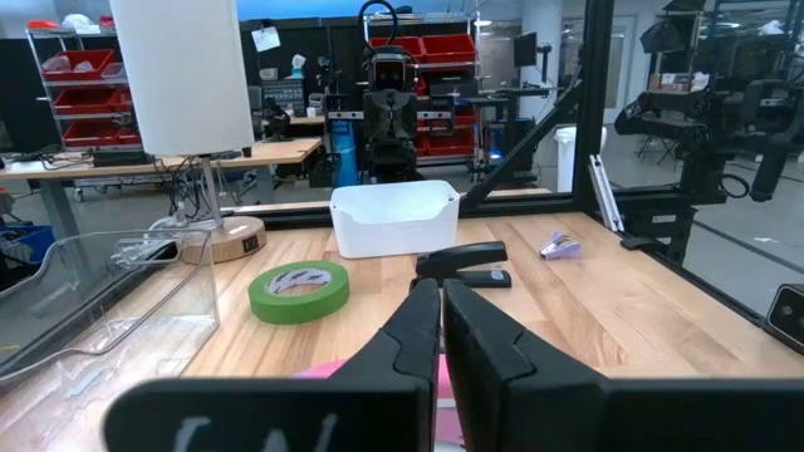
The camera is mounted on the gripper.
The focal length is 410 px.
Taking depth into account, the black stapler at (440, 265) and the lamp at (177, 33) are 45.3 centimetres apart.
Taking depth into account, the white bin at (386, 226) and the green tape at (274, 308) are 21.0 centimetres apart.
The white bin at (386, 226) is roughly 18.5 centimetres across.
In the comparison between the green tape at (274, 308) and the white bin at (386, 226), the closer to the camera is the green tape.
